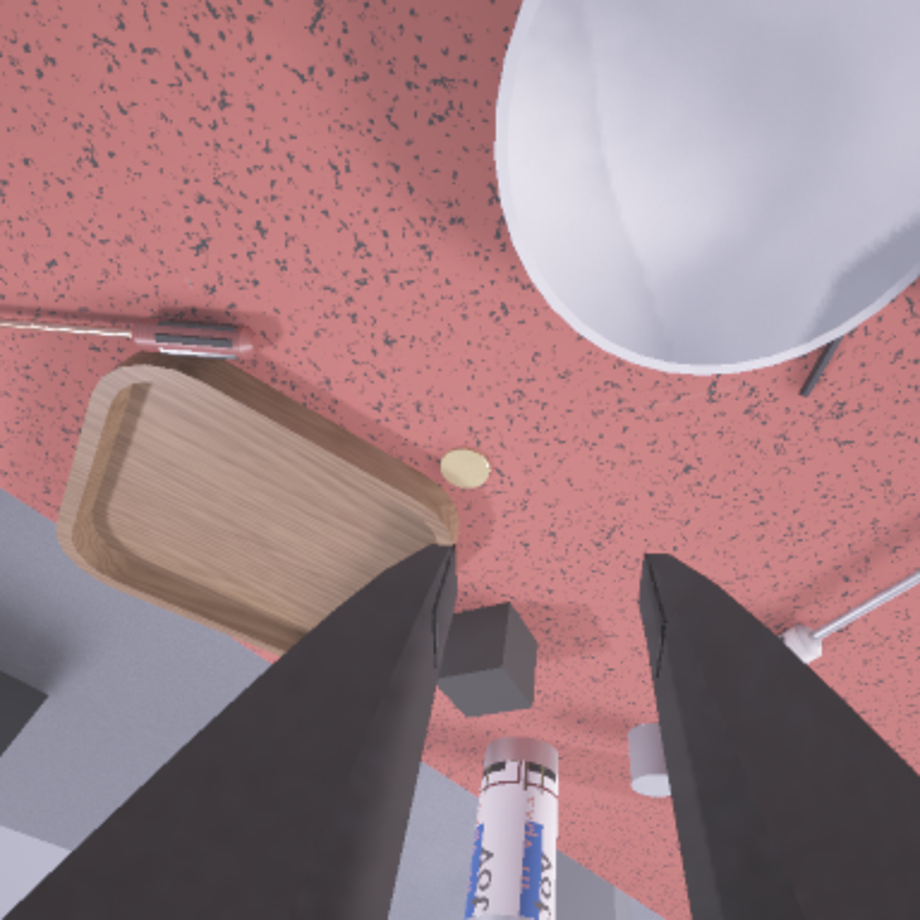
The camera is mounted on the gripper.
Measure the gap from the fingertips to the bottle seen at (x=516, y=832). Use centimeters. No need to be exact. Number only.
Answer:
27
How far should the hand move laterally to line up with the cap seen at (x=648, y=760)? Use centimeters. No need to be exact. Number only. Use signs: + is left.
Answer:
-6
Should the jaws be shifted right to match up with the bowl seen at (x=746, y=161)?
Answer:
Yes.
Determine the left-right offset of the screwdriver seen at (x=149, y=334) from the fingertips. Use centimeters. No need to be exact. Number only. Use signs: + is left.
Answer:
13
